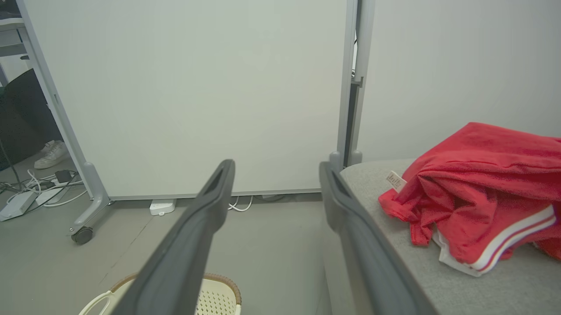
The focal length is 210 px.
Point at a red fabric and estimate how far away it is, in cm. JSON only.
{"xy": [484, 180], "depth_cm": 21.6}
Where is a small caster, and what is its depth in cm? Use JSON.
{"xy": [82, 236], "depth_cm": 74.2}
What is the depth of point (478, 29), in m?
0.599
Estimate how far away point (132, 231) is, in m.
0.799
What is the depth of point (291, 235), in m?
0.750
